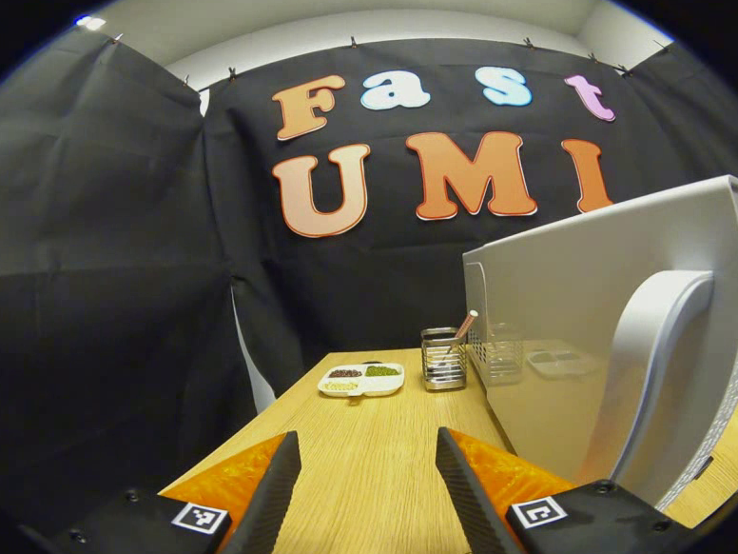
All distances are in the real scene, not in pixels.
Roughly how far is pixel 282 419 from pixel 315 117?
1.01 meters

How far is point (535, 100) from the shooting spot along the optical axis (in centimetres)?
78.3

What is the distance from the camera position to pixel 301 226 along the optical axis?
3.019ft

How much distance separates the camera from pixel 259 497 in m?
0.07

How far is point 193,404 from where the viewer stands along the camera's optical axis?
69.9cm

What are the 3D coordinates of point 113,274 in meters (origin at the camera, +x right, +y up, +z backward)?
(-0.584, 0.024, -0.517)

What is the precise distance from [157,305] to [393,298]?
66.3cm

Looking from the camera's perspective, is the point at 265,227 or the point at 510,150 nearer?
the point at 510,150

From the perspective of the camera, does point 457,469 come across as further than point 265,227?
No

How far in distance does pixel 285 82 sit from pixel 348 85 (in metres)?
0.27

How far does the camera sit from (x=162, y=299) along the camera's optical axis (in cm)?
65.3

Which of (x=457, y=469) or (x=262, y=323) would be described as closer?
(x=457, y=469)

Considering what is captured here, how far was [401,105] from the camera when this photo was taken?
0.87 metres

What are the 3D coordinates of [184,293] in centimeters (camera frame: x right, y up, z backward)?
(-51.6, -4.2, -73.7)

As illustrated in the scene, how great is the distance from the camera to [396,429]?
356 millimetres

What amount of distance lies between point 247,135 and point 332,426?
1094 mm

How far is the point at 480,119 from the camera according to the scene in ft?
2.70
